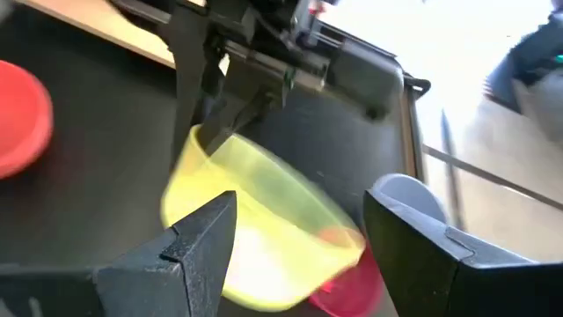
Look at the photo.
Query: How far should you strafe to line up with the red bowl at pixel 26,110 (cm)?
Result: Approximately 32.0 cm to the left.
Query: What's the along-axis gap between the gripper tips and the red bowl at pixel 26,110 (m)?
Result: It's 0.246 m.
